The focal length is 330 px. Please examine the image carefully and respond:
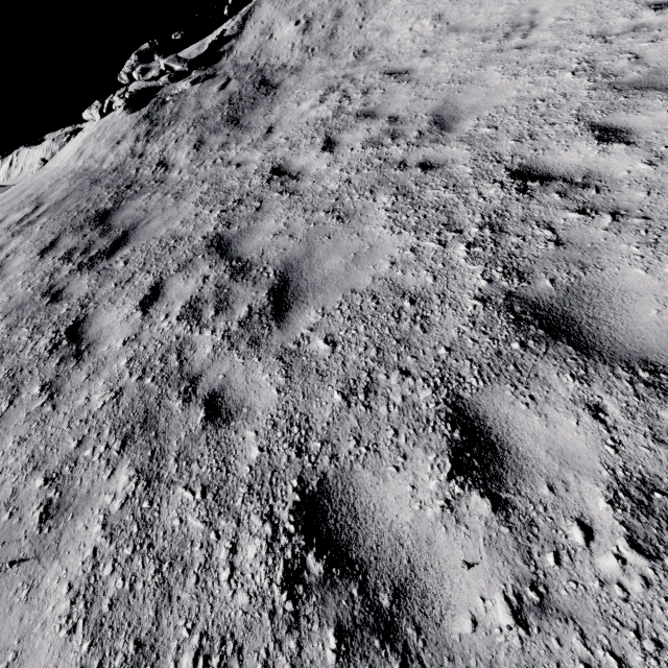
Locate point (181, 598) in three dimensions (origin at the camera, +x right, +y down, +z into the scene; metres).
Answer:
(-0.89, 1.54, 1.95)

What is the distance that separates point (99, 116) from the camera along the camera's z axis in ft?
42.1

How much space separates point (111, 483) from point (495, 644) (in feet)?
8.87

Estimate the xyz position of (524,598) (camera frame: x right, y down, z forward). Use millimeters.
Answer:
(896, 1244, 1570)

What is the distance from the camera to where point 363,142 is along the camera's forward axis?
5.78m

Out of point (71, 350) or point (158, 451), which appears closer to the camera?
point (158, 451)

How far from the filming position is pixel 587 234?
2.97 meters

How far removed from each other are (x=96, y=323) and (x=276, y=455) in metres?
3.38

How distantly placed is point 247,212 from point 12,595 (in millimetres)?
4866

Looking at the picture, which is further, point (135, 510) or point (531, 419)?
point (135, 510)

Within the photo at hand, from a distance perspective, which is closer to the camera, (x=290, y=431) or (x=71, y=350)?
(x=290, y=431)

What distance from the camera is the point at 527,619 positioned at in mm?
1522

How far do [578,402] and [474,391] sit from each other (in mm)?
600

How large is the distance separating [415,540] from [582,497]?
91 centimetres

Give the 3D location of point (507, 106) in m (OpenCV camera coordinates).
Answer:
(2.59, -3.38, 4.98)

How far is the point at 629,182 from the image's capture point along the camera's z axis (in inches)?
128

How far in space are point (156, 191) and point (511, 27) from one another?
27.6 feet

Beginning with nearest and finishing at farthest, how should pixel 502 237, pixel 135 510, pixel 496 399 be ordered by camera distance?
pixel 496 399 < pixel 135 510 < pixel 502 237

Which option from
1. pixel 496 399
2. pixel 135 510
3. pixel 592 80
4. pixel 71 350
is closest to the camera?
pixel 496 399

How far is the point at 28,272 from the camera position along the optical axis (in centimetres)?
604

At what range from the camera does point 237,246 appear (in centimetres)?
464

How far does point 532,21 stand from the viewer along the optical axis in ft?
22.8

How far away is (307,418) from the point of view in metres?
2.53
